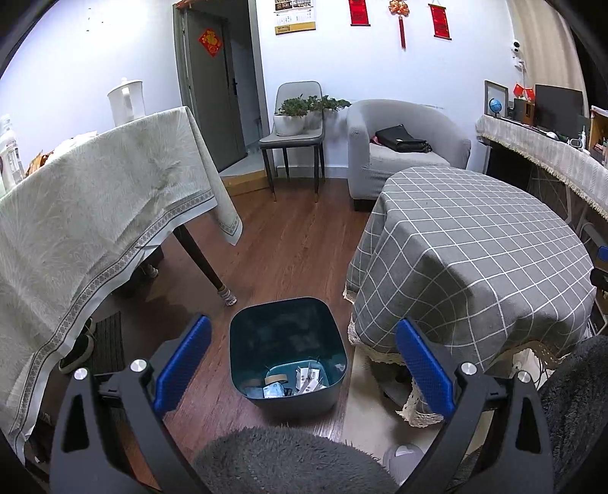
How far off is the spot at pixel (141, 341) from whoever took this picture? Round it.
Answer: It's 74 centimeters away.
Let me know the depth of the spot at pixel (411, 99). Round it.
Answer: The spot at pixel (411, 99) sits about 133 centimeters away.
What's the distance from my viewpoint to the spot at pixel (303, 373)? Round it.
Answer: Maybe 63 centimeters.
Can you measure the spot at pixel (244, 62) to the spot at pixel (411, 99)? Round it.
Answer: Somewhere around 225 centimeters.
Tell me how far into the scene the spot at pixel (136, 344) sits, measured from the camera. Round it.
Answer: The depth is 73 centimeters.
Checking: how far is the spot at pixel (136, 344) from the spot at pixel (141, 341)? Round it.
Answer: Somewhere around 3 centimeters.
How far is the spot at pixel (259, 197) to the spot at pixel (303, 373)? Round it.
Answer: About 135 centimeters apart.
